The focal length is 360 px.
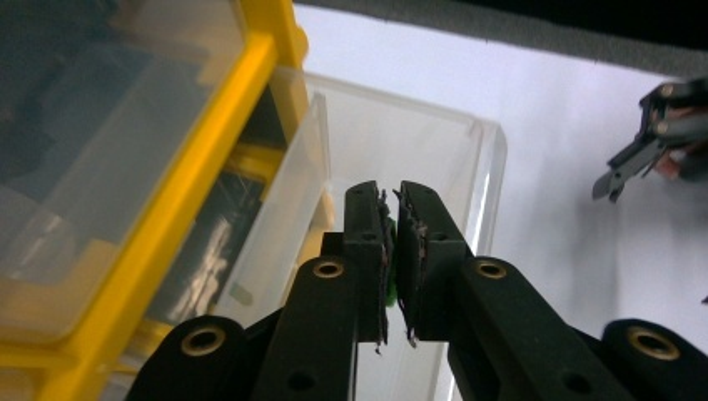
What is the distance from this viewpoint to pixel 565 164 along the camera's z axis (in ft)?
1.181

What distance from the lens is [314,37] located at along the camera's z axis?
0.444 m

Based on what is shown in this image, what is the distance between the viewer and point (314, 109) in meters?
0.149

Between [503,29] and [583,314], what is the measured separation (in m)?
1.180

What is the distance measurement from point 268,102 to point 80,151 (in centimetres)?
9.8

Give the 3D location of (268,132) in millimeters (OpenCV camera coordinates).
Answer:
(-47, -37, 200)

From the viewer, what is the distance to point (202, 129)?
0.119 meters

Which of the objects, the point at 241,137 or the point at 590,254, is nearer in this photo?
the point at 241,137

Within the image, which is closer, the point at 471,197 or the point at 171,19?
the point at 171,19

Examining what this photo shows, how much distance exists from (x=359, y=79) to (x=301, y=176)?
0.282 meters

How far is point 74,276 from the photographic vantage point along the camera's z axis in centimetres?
8.7

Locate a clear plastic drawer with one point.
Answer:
(401,159)

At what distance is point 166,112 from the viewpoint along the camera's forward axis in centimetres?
10.4

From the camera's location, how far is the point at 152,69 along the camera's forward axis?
9.6 centimetres

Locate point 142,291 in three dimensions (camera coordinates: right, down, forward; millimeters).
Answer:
(-59, 26, 101)

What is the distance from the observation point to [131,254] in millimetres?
100

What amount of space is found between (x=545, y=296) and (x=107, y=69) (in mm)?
330

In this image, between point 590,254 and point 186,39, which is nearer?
point 186,39
